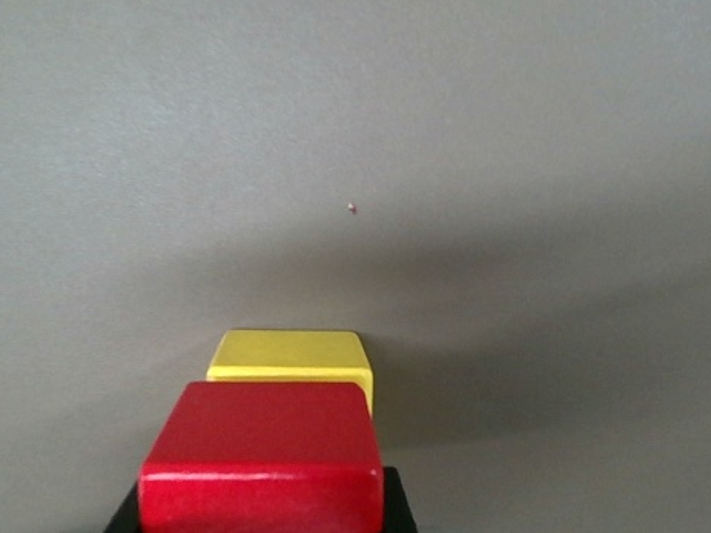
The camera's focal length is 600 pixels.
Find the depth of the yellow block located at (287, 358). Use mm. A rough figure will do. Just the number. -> 188
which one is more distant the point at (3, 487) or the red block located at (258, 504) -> point at (3, 487)
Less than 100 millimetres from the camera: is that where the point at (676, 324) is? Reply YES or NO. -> NO
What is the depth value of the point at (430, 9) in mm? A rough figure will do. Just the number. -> 213
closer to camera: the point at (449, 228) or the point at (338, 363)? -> point at (338, 363)
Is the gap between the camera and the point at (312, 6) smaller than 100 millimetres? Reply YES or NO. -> NO
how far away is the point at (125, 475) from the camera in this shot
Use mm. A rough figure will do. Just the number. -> 222
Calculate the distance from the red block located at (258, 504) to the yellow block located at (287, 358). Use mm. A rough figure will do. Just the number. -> 69
